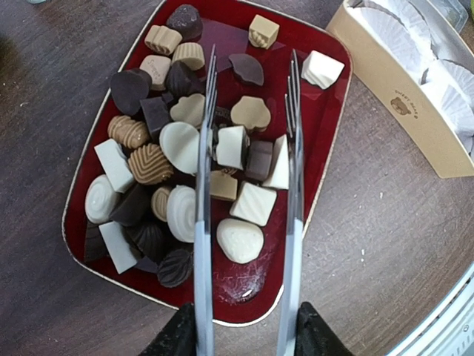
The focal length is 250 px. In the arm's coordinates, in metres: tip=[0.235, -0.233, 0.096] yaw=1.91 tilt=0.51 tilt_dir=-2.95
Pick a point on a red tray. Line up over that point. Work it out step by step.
Red tray: at (247, 289)
Where the gripper would land: (236, 265)
Gap right in the image ≈ 0.009 m
Gap up in the image ≈ -0.020 m
Image right, in the arm's axes = (cos(yaw), sin(yaw)) = (cos(1.91), sin(1.91)) = (-0.333, 0.943)
Image up, in the arm's axes = (-sin(yaw), cos(yaw)) = (-0.943, -0.333)
Move = gap right × image right + gap up × image up = 0.009 × (-0.333, 0.943) + (-0.020) × (-0.943, -0.333) = (0.016, 0.015) m
Goal = tip + move = (0.235, -0.233) + (0.016, 0.015) = (0.251, -0.218) m
Distance to move = √(0.016² + 0.015²) = 0.022 m
Lined up already (within 0.02 m)? 0.022 ≥ 0.02, so no
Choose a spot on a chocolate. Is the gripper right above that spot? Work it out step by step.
Chocolate: at (185, 20)
Where the gripper would land: (236, 265)
Gap right in the image ≈ -0.042 m
Gap up in the image ≈ 0.188 m
Image right, in the arm's axes = (cos(yaw), sin(yaw)) = (cos(1.91), sin(1.91)) = (-0.333, 0.943)
Image up, in the arm's axes = (-sin(yaw), cos(yaw)) = (-0.943, -0.333)
Move = gap right × image right + gap up × image up = -0.042 × (-0.333, 0.943) + 0.188 × (-0.943, -0.333) = (-0.163, -0.102) m
Goal = tip + move = (0.235, -0.233) + (-0.163, -0.102) = (0.072, -0.335) m
Distance to move = √((-0.163)² + (-0.102)²) = 0.192 m
Lined up (within 0.02 m)? 0.192 ≥ 0.02, so no
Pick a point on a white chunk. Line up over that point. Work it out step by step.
White chunk: at (112, 159)
Where the gripper would land: (236, 265)
Gap right in the image ≈ -0.086 m
Gap up in the image ≈ 0.075 m
Image right, in the arm's axes = (cos(yaw), sin(yaw)) = (cos(1.91), sin(1.91)) = (-0.333, 0.943)
Image up, in the arm's axes = (-sin(yaw), cos(yaw)) = (-0.943, -0.333)
Move = gap right × image right + gap up × image up = -0.086 × (-0.333, 0.943) + 0.075 × (-0.943, -0.333) = (-0.042, -0.106) m
Goal = tip + move = (0.235, -0.233) + (-0.042, -0.106) = (0.193, -0.339) m
Distance to move = √((-0.042)² + (-0.106)²) = 0.114 m
Lined up already (within 0.02 m)? 0.114 ≥ 0.02, so no
